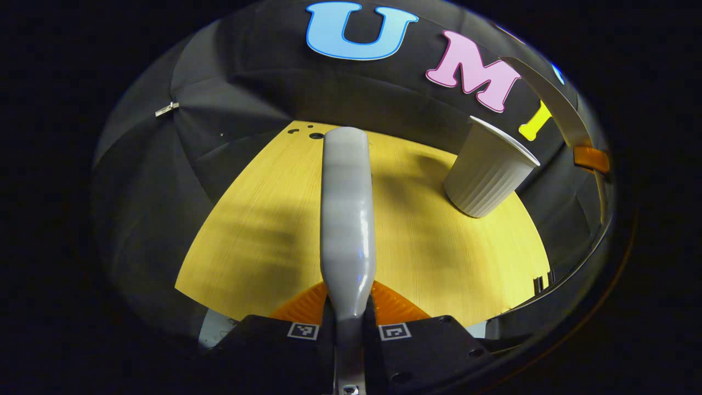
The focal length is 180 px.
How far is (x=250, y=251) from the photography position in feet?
0.835

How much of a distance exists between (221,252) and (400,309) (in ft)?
0.985

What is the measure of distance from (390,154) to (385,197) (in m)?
0.228

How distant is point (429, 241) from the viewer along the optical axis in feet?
1.100

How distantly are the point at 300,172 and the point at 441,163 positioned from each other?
19.98 inches

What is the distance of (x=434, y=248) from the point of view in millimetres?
325

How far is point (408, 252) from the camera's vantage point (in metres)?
0.313

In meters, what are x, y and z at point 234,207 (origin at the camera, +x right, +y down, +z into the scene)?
(-0.241, 0.014, 0.308)

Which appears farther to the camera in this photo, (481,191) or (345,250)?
(481,191)

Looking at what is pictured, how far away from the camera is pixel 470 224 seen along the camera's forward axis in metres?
0.396

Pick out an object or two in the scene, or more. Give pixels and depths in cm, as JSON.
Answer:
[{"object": "broom", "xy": [346, 219], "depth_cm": 10.7}, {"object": "garbage bin", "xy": [487, 173], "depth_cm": 32.4}, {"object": "yellow desktop", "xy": [263, 219], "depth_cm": 30.5}]

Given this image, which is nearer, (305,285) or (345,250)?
(345,250)

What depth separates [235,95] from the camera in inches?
14.16

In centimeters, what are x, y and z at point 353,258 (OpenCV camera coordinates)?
(0.2, 3.9, 9.9)

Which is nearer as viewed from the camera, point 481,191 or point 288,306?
point 288,306

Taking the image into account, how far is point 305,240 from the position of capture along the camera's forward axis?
0.293 metres

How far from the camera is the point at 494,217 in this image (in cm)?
43.5

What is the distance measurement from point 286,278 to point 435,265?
0.274m
